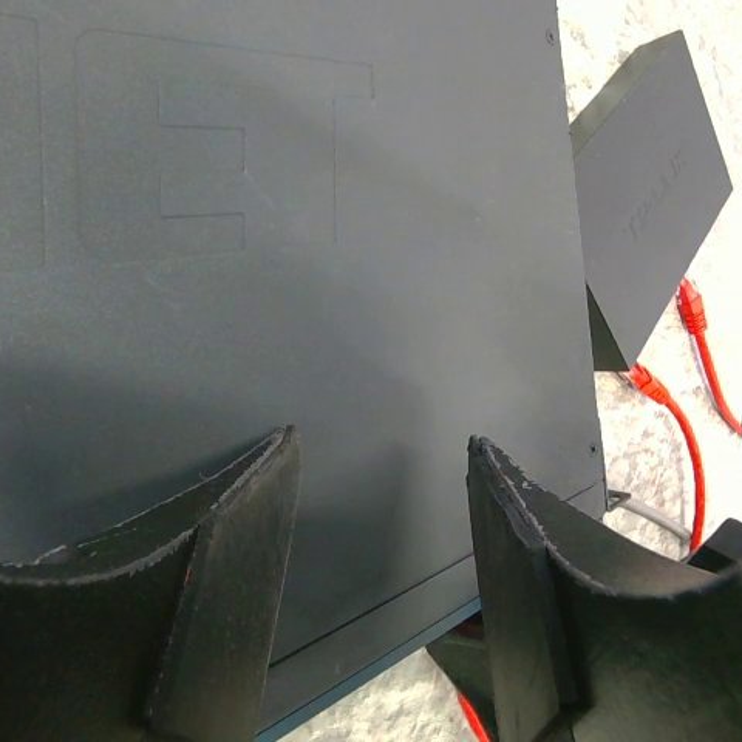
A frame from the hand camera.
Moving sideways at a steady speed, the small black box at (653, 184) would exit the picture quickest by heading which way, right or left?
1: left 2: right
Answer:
2
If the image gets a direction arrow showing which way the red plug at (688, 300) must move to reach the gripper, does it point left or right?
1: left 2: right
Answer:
1
